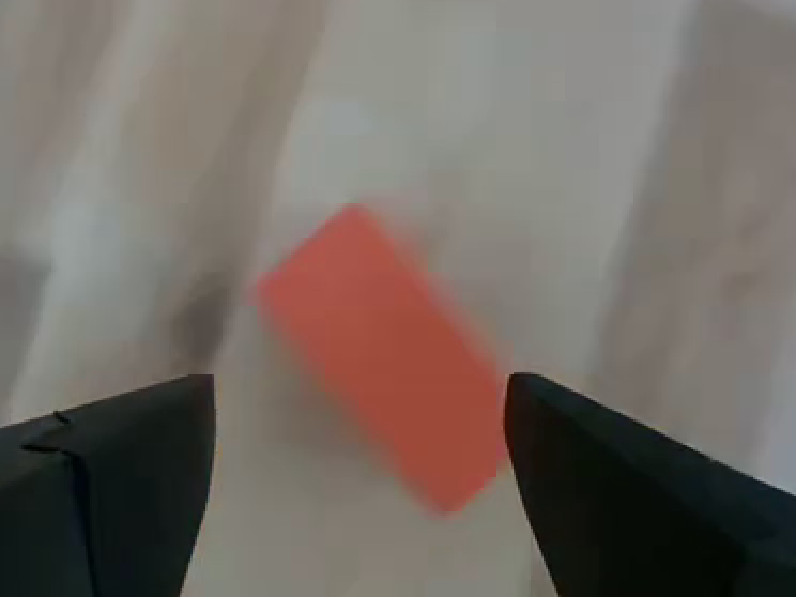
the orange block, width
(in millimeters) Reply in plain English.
28mm, roughly.
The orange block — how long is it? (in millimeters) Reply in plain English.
About 59mm, I think.
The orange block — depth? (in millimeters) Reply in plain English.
Somewhere near 137mm.
